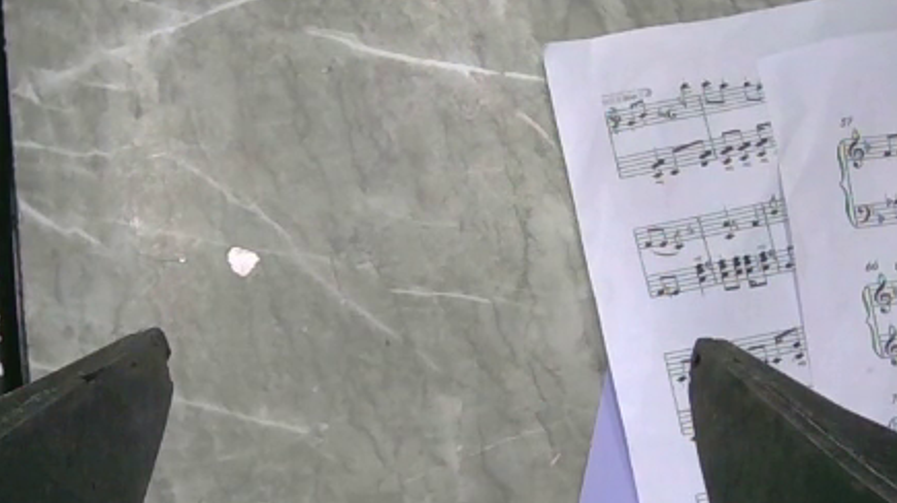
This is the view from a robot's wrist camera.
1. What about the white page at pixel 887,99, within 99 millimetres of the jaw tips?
No.
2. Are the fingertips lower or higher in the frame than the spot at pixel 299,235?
Lower.
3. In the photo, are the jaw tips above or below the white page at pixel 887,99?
Below.
